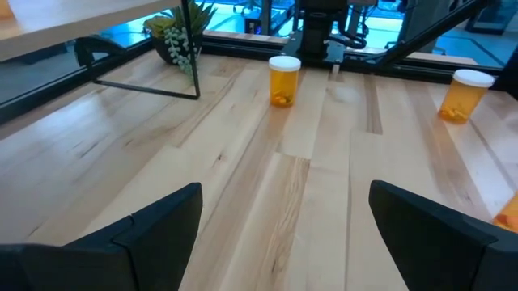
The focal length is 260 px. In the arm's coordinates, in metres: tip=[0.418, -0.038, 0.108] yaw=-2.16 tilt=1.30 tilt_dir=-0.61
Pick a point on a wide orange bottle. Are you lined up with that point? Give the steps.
Wide orange bottle: pixel (282, 79)
Going straight down, the gripper lands: below the image
Error right in the image ≈ 0.024 m
Error up in the image ≈ 0.286 m
Image right, in the arm's axes = (cos(yaw), sin(yaw)) = (cos(-2.16), sin(-2.16)) = (-0.556, -0.831)
Image up, in the arm's axes = (-sin(yaw), cos(yaw)) = (0.831, -0.556)
Move = error right · image right + error up · image up = 0.024 · (-0.556, -0.831) + 0.286 · (0.831, -0.556) = (0.224, -0.179) m
Goal = tip + move = (0.418, -0.038) + (0.224, -0.179) = (0.642, -0.217) m
Length of the move = √(0.224² + (-0.179)²) = 0.287 m
Lined up (within 0.02 m)? 0.287 ≥ 0.02, so no
